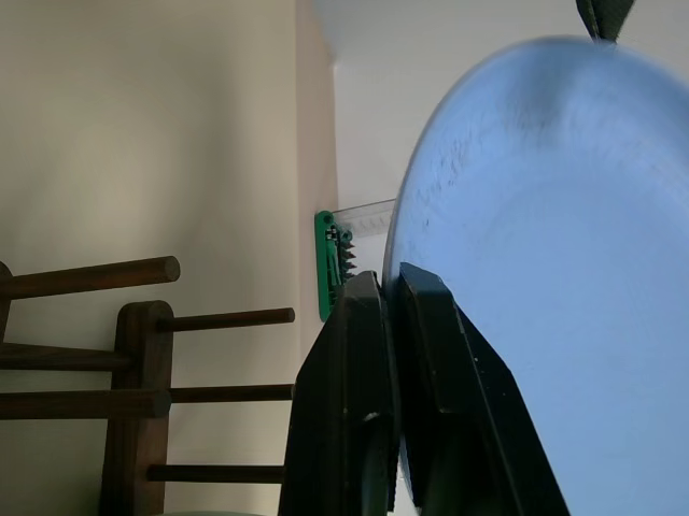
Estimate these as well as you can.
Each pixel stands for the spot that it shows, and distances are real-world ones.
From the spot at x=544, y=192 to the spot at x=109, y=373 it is 0.210 m.
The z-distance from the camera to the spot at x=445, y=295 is 0.076 m.
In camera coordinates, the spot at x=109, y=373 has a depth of 0.208 m.
